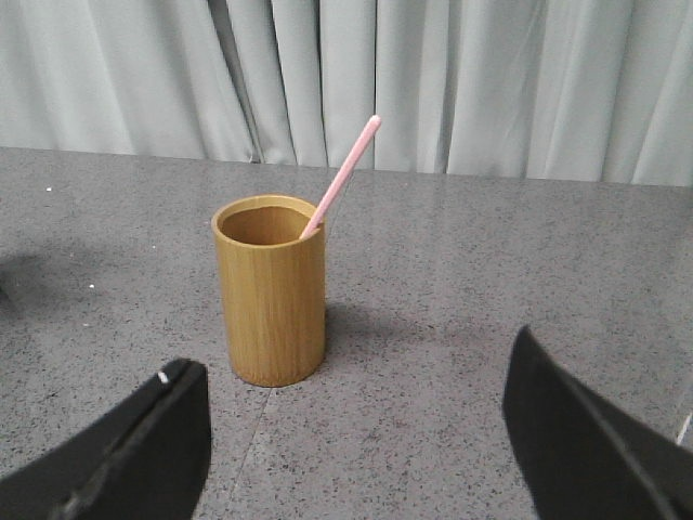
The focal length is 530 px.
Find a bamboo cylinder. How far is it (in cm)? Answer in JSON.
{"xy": [271, 270], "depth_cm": 36.5}
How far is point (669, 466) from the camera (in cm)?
7.0
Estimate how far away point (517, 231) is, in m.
0.643
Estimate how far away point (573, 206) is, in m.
0.697
